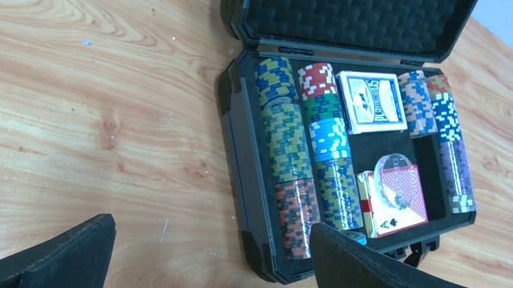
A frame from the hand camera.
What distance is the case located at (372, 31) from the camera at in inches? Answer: 15.2 inches, roughly.
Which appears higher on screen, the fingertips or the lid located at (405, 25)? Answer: In the image, the lid located at (405, 25) appears higher than the fingertips.
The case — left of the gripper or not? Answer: No
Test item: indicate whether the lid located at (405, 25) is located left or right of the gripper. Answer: Right for the lid.
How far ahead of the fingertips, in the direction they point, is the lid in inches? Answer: 13.0 inches forward.
